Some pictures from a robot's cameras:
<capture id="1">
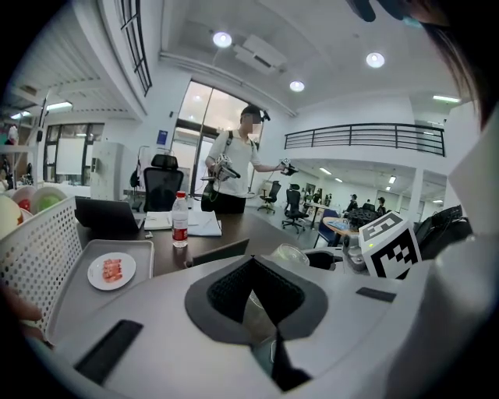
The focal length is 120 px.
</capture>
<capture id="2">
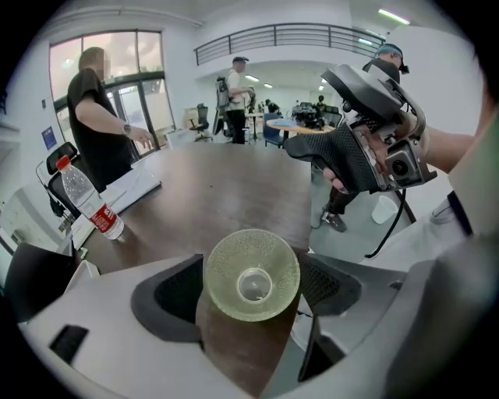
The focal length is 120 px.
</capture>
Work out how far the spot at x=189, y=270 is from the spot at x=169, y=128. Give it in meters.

The distance is about 4.70 m.

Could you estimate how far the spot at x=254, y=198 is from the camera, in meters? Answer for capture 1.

The depth is 4.36 m.

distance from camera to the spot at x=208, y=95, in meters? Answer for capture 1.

3.34 m or so.

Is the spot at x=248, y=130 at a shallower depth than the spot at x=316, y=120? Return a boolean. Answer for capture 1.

True

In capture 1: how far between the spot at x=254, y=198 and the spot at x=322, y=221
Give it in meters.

~2.83 m

